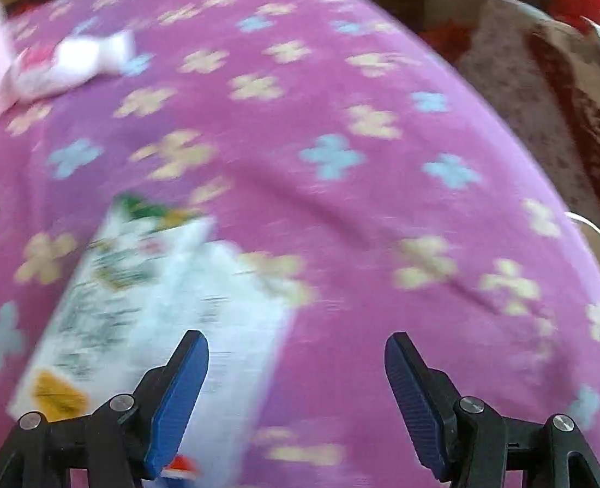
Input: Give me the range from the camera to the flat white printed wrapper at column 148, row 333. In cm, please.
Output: 11.6
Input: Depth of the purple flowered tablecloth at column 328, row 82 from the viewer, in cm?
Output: 27.0
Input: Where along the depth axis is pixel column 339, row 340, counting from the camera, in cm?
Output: 16.3
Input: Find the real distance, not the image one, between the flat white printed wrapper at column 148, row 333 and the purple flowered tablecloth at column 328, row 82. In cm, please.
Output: 24.8
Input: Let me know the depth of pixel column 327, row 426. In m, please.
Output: 0.141
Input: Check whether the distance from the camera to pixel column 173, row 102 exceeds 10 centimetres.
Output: yes
